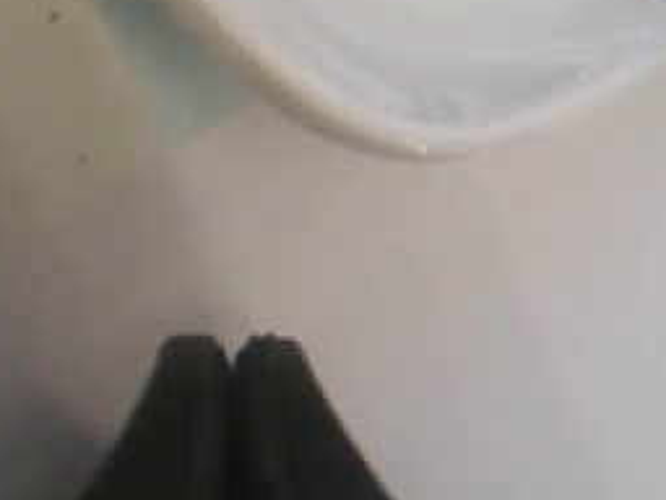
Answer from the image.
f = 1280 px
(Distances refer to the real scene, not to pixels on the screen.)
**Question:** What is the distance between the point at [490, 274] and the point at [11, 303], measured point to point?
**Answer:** Looks like 0.066 metres.

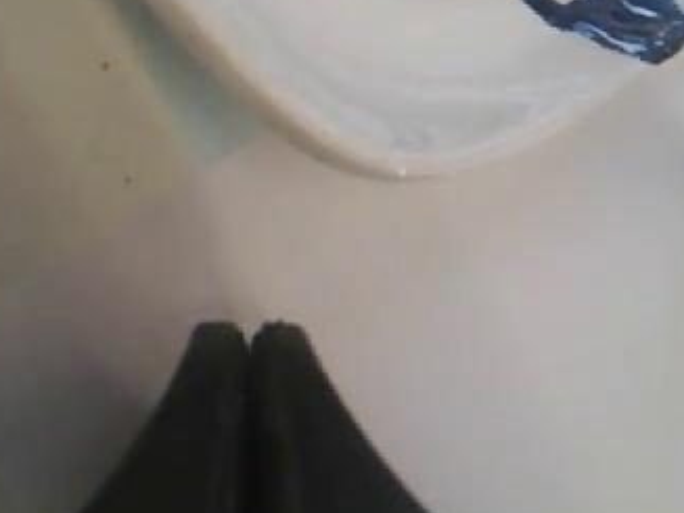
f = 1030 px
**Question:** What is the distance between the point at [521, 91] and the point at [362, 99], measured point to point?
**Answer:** Looks like 0.030 metres.

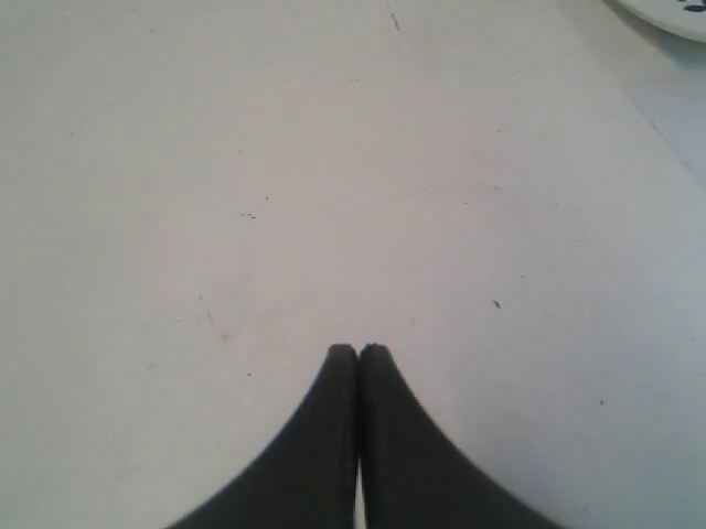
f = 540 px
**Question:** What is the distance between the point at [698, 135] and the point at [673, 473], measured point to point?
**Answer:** Looks like 0.198 metres.

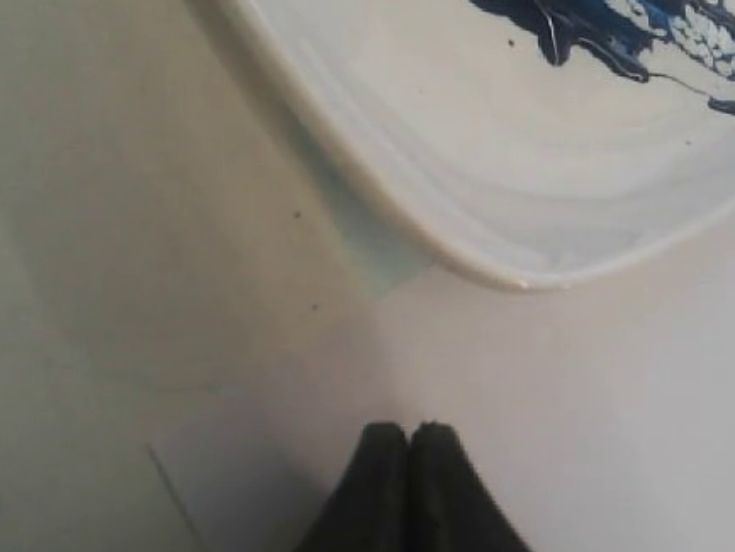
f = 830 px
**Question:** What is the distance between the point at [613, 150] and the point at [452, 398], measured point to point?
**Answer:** Looks like 0.058 metres.

